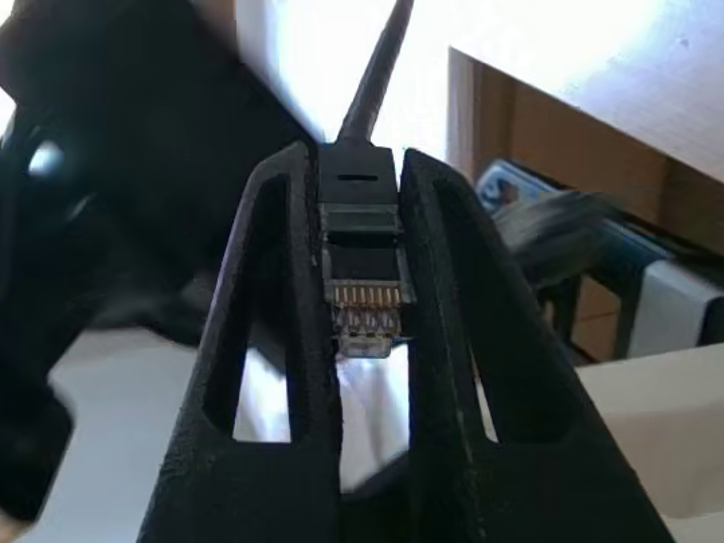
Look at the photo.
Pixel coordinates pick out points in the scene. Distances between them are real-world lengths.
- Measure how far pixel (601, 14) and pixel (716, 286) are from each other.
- 18.2 cm or so.
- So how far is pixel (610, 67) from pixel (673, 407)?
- About 23.0 cm.
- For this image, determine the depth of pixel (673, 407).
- Around 42.3 cm.
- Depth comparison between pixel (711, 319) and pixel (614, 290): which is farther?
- Pixel (614, 290) is further.
